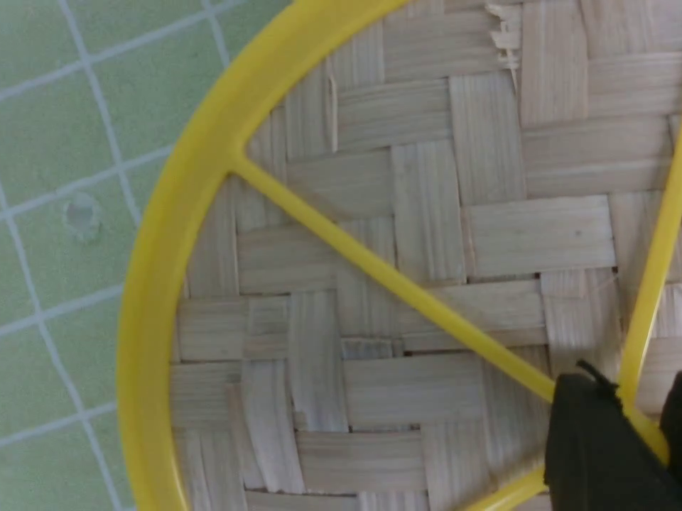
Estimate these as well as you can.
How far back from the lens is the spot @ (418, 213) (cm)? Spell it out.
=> Fourteen centimetres.
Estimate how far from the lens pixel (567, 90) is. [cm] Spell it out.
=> Thirteen centimetres.
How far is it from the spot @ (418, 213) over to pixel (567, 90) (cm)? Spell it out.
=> Four centimetres.
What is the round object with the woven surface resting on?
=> It is resting on a green surface marked with a white grid.
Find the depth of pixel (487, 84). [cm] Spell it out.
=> Thirteen centimetres.
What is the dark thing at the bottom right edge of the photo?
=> The gripper's fingers
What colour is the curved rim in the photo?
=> Yellow
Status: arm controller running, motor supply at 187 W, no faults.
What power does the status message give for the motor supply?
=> The status message gives the motor supply as 187 W.
